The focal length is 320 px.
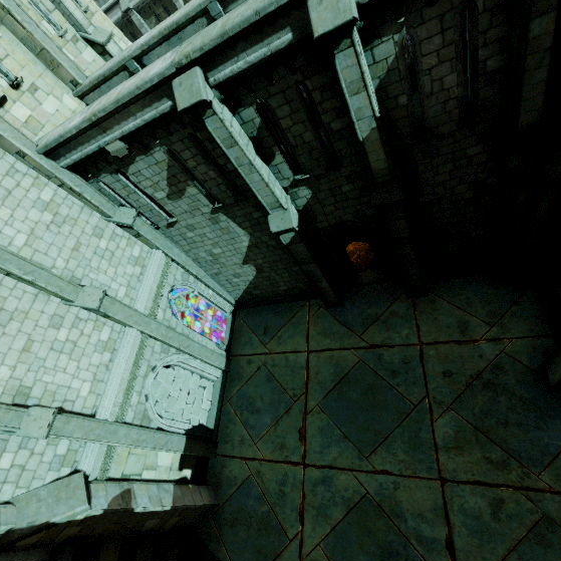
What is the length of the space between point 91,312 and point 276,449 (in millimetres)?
8140

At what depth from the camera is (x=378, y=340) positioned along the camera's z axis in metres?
12.4

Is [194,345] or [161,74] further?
[194,345]

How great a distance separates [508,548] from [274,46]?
12900 millimetres

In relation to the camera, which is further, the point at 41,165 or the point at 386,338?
the point at 386,338

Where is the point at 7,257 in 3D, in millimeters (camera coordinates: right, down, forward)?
(-6884, -584, 7729)

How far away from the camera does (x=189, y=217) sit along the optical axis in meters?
11.3

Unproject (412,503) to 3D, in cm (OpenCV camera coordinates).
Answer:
(381, 644, 976)

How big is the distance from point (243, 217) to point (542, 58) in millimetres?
8148

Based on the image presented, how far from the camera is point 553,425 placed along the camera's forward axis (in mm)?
9249

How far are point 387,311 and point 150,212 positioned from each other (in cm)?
970

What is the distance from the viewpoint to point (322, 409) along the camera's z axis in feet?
39.8

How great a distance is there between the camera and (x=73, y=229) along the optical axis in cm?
971

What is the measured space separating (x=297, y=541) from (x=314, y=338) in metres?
6.67

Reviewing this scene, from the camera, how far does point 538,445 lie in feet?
30.2

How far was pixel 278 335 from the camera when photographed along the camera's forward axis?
14.5 metres

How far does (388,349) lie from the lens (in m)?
12.1

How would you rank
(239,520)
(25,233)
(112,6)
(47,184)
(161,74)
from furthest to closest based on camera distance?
(112,6)
(239,520)
(47,184)
(25,233)
(161,74)

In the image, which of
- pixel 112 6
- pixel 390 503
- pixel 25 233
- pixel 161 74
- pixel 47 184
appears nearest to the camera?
pixel 161 74

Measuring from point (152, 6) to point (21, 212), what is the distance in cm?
2361

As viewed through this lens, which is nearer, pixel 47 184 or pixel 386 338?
pixel 47 184

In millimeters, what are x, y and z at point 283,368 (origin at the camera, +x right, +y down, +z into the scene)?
(88, 3681, 13621)

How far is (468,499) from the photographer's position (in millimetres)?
9296
